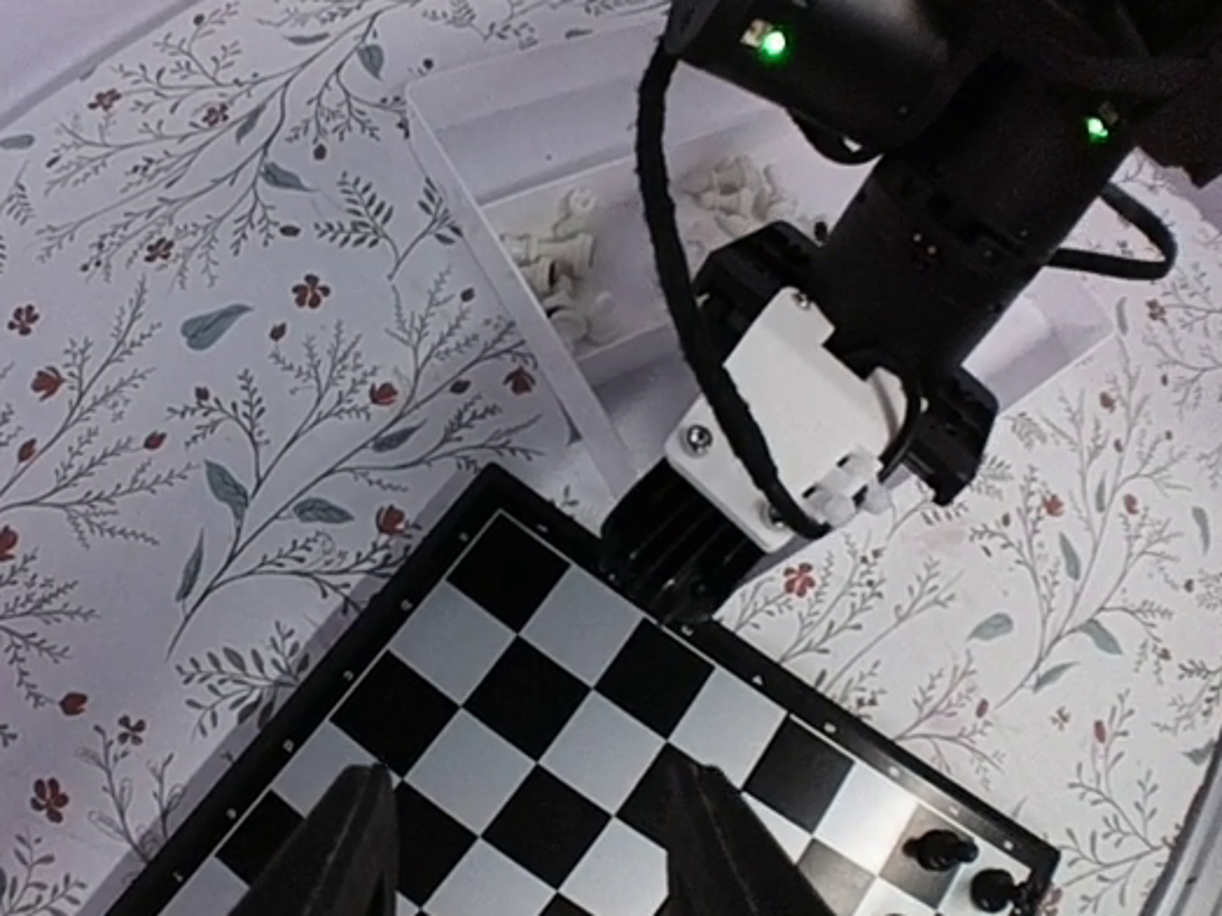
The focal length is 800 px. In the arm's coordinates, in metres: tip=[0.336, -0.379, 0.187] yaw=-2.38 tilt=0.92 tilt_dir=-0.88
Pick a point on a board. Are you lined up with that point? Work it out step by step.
Board: pixel (524, 706)
Where the gripper would land, going straight down: (490, 785)
Offset right in the image ≈ 0.011 m
Offset up in the image ≈ 0.027 m
Image right, in the arm's axes = (cos(yaw), sin(yaw)) = (cos(-2.38), sin(-2.38)) = (-0.724, -0.690)
Image up, in the arm's axes = (-sin(yaw), cos(yaw)) = (0.690, -0.724)
Move = offset right × image right + offset up × image up = 0.011 × (-0.724, -0.690) + 0.027 × (0.690, -0.724) = (0.011, -0.027) m
New position = tip + move = (0.336, -0.379) + (0.011, -0.027) = (0.347, -0.406) m
Distance to move = √(0.011² + (-0.027)²) = 0.029 m
Lined up (within 0.02 m)? 0.029 ≥ 0.02, so no
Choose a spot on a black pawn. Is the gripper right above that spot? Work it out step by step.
Black pawn: pixel (940, 851)
Where the gripper would land, going straight down: (490, 785)
Offset right in the image ≈ 0.160 m
Offset up in the image ≈ -0.038 m
Image right, in the arm's axes = (cos(yaw), sin(yaw)) = (cos(-2.38), sin(-2.38)) = (-0.724, -0.690)
Image up, in the arm's axes = (-sin(yaw), cos(yaw)) = (0.690, -0.724)
Move = offset right × image right + offset up × image up = 0.160 × (-0.724, -0.690) + (-0.038) × (0.690, -0.724) = (-0.142, -0.083) m
New position = tip + move = (0.336, -0.379) + (-0.142, -0.083) = (0.194, -0.462) m
Distance to move = √((-0.142)² + (-0.083)²) = 0.164 m
Lined up (within 0.02 m)? 0.164 ≥ 0.02, so no
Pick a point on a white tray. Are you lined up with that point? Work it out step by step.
White tray: pixel (529, 127)
Where the gripper would land, going straight down: (490, 785)
Offset right in the image ≈ 0.014 m
Offset up in the image ≈ 0.300 m
Image right, in the arm's axes = (cos(yaw), sin(yaw)) = (cos(-2.38), sin(-2.38)) = (-0.724, -0.690)
Image up, in the arm's axes = (-sin(yaw), cos(yaw)) = (0.690, -0.724)
Move = offset right × image right + offset up × image up = 0.014 × (-0.724, -0.690) + 0.300 × (0.690, -0.724) = (0.197, -0.227) m
New position = tip + move = (0.336, -0.379) + (0.197, -0.227) = (0.533, -0.606) m
Distance to move = √(0.197² + (-0.227)²) = 0.301 m
Lined up (within 0.02 m)? 0.301 ≥ 0.02, so no
